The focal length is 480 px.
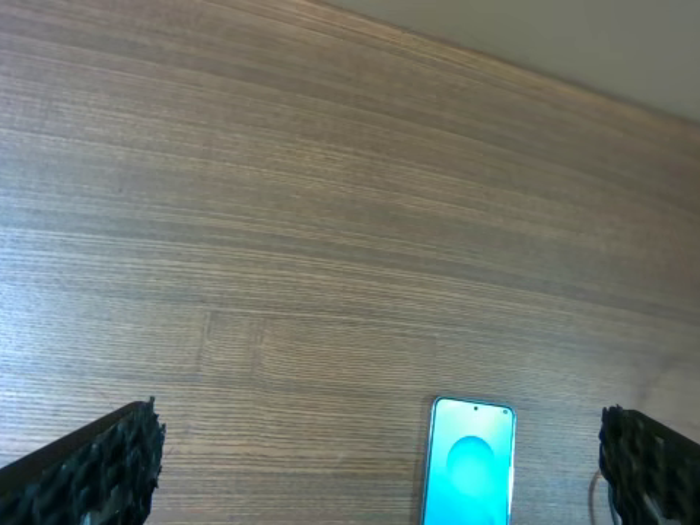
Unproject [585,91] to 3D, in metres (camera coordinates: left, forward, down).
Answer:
(-0.255, 0.488, -0.185)

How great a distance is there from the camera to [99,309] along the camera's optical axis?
0.326 m

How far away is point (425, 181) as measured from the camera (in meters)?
0.410

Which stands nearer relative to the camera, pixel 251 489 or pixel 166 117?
pixel 251 489

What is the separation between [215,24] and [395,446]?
0.368 meters

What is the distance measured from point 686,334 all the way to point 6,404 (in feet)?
1.832

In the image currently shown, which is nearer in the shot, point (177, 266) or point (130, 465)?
point (130, 465)

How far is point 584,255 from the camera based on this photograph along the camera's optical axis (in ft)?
1.419

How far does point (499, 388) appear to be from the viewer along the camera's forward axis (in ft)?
1.238

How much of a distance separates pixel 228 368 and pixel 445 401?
0.162m

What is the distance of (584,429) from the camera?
38.7 centimetres

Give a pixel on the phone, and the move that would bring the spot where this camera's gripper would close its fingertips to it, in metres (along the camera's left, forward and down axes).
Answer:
[473,460], offset (-0.086, 0.255, 0.116)

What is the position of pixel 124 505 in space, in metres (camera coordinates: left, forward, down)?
(0.040, 0.087, 0.043)

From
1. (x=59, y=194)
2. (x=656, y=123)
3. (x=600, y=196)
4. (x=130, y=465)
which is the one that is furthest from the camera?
(x=656, y=123)

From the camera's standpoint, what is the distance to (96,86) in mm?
364

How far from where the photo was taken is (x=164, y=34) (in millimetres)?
387

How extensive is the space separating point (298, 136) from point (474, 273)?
7.37 inches

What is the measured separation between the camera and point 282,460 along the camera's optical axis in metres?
0.327
